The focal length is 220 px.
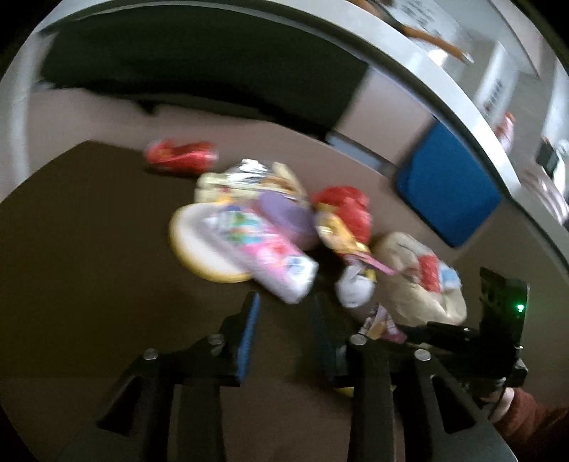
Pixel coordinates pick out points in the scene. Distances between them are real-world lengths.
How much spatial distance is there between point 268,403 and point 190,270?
0.135 meters

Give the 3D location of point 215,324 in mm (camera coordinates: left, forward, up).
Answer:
(57, 163, -69)

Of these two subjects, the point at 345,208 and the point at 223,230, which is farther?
the point at 345,208

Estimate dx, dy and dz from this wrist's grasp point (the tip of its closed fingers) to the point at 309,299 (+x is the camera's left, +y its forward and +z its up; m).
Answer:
(-0.026, 0.097, -0.028)

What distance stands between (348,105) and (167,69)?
0.278 meters

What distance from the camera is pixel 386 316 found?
210 mm

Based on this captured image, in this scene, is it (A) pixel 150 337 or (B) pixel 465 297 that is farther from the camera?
(B) pixel 465 297

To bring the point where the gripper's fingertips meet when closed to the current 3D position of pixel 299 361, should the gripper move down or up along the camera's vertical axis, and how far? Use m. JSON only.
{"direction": "down", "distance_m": 0.070}

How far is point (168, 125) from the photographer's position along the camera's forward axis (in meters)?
0.293

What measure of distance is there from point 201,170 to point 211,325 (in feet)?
0.745

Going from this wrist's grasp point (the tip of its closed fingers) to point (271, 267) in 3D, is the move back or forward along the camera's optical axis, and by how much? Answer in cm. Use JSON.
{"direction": "forward", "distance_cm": 6.4}

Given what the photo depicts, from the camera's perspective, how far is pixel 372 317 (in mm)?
208

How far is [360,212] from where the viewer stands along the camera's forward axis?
28.6 cm

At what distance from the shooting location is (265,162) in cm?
35.2

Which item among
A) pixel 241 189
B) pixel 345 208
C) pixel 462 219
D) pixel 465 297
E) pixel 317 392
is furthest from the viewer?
pixel 465 297

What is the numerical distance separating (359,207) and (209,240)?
0.655ft

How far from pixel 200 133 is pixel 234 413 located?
0.370 metres

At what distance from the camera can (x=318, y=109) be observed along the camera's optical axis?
11.07 inches

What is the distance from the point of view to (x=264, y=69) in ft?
0.771

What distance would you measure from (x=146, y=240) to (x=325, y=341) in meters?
0.194

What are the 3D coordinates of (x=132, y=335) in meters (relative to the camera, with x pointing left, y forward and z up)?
(0.114, 0.122, -0.070)

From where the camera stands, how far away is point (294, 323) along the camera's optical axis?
0.648 ft

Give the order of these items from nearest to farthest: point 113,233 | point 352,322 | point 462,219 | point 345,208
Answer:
point 113,233
point 352,322
point 345,208
point 462,219

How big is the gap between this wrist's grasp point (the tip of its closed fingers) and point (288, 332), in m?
0.075

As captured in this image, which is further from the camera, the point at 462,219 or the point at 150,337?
the point at 462,219

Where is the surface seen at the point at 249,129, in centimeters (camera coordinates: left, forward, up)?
(5.7, 31.3, 17.6)

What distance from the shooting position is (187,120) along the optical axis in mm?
293
